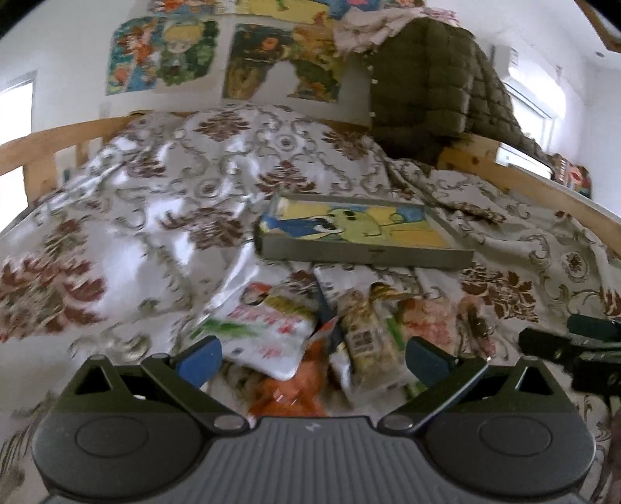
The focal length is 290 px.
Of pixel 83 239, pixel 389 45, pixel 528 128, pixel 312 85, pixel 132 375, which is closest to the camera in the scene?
pixel 132 375

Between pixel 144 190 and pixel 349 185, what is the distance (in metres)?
0.526

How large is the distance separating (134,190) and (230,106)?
57.4 cm

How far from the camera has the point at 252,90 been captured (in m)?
1.070

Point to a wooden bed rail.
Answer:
(54, 140)

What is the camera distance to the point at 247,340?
231mm

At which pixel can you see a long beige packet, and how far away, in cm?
(365, 341), 25.9 cm

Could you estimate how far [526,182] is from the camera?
0.569m

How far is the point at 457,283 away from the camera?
0.422 meters

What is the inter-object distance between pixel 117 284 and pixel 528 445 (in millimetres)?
338

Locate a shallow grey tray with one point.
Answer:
(361,254)

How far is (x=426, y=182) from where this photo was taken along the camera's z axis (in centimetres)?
74.7

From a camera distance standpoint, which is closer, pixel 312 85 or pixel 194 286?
pixel 194 286

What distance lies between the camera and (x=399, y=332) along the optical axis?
0.932 ft

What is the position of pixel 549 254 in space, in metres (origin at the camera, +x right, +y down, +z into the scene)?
(0.438, -0.028, 0.404)

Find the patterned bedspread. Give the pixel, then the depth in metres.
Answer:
(155, 202), 0.441 metres

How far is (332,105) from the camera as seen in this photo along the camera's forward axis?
1197 mm

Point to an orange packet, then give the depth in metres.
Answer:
(295, 392), 0.201 metres

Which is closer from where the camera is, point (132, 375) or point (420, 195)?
point (132, 375)

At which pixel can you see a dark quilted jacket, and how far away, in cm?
(435, 89), 77.1 cm

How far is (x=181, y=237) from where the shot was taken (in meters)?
0.378

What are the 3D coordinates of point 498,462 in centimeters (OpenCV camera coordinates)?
(3.7, 3.9, 3.9)

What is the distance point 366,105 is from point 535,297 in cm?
120.6
